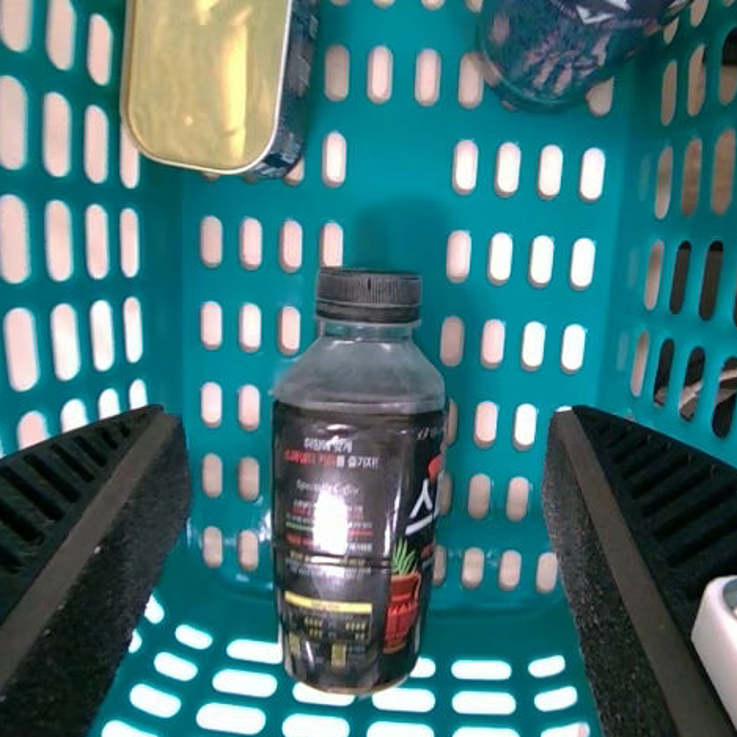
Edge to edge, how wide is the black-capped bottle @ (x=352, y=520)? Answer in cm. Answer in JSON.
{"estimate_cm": 6.0}
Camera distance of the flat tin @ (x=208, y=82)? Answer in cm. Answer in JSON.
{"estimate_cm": 21.0}
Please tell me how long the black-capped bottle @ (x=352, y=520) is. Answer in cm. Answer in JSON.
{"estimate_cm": 16.2}
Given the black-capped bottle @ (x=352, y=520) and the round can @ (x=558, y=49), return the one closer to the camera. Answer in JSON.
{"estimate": "round can"}
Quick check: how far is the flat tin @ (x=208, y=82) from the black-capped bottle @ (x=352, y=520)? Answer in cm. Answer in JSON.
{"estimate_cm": 16.0}
